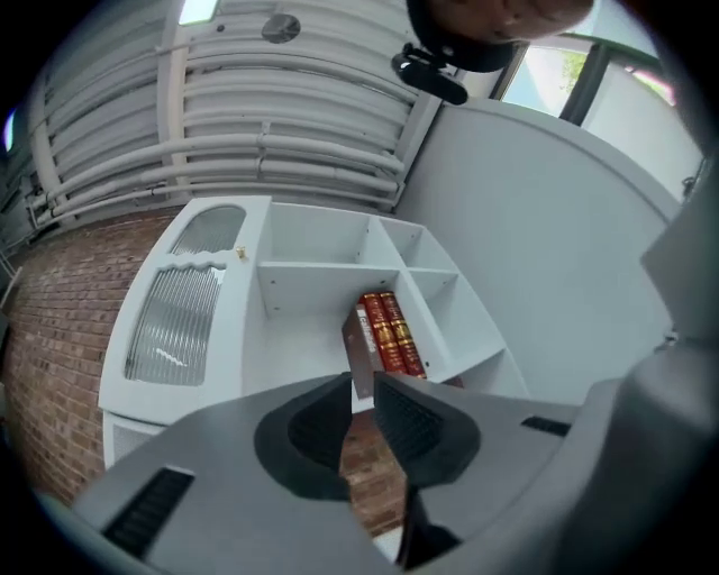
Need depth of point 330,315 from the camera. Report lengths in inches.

I'd say 23.9 in.

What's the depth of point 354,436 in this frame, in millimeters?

Roughly 432 mm from the viewpoint.

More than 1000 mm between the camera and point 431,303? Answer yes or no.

No

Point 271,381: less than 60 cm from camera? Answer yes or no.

Yes

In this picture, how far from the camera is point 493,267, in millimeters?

771 mm from the camera.

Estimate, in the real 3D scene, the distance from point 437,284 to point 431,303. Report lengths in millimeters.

roughly 144 mm

